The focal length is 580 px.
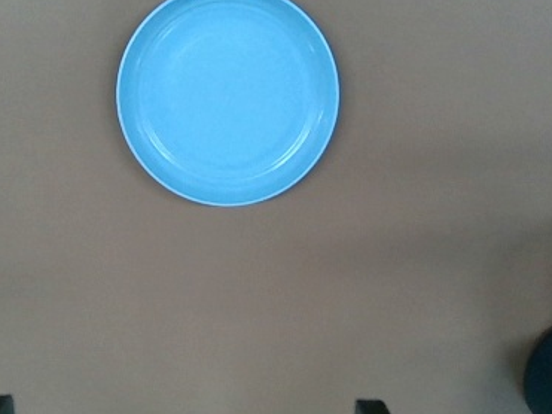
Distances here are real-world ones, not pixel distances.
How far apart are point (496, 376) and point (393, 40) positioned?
37.7 centimetres

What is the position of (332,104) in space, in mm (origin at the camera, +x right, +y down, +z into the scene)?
(50, -92, 527)

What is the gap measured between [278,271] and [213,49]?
0.747 ft

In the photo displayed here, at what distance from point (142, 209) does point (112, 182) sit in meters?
0.039

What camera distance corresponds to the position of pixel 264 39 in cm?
51.5

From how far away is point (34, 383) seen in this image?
0.606 meters

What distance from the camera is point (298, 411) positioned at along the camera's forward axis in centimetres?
64.0

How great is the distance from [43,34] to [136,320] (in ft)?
0.970

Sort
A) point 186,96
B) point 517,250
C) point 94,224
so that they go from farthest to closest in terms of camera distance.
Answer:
point 517,250 → point 94,224 → point 186,96

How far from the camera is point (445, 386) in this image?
64.4cm

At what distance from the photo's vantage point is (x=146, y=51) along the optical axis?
1.657 ft

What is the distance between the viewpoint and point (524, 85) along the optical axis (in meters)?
0.552

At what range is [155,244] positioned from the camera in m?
0.569

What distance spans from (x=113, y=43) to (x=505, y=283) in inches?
17.92

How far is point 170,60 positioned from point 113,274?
0.728ft

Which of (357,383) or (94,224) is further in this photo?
(357,383)

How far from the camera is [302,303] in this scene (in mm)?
601

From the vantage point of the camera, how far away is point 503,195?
58.3 centimetres

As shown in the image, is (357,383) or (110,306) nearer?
(110,306)

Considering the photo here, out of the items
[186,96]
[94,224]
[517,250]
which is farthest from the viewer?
[517,250]

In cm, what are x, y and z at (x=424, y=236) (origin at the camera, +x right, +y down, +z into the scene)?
(14.7, 2.9, 58.9)

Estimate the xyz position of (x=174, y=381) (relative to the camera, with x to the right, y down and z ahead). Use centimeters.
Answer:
(-11.0, 18.9, 61.8)

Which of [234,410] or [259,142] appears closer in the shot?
[259,142]
